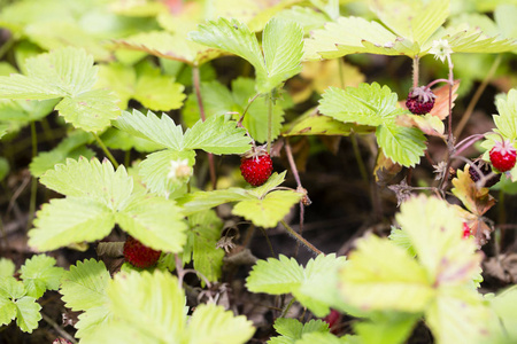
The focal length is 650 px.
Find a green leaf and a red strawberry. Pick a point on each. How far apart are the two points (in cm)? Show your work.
Green leaf: pixel (356, 40), depth ≈ 26.0 cm
Red strawberry: pixel (256, 166), depth ≈ 23.6 cm
Difference in the image plane ≈ 6.4 cm
Depth difference = 26.0 - 23.6 = 2.4 cm
Distance = √(difference in the image plane² + depth difference²) = √(6.4² + 2.4²) = 6.8 cm
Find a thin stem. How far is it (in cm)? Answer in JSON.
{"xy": [203, 118], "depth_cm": 28.8}
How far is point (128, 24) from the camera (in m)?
0.374
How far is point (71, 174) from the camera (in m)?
0.229
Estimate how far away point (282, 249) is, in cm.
30.7
